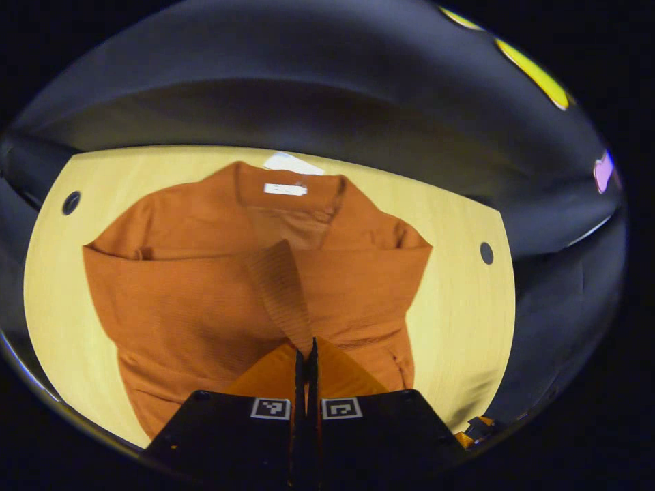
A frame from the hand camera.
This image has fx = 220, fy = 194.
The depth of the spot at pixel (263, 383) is 8.0 centimetres.
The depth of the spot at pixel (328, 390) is 7.8 centimetres.
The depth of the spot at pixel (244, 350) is 17.3 centimetres.
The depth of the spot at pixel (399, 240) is 28.4 centimetres.
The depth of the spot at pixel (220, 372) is 15.9 centimetres.
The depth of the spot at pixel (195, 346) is 16.1 centimetres.
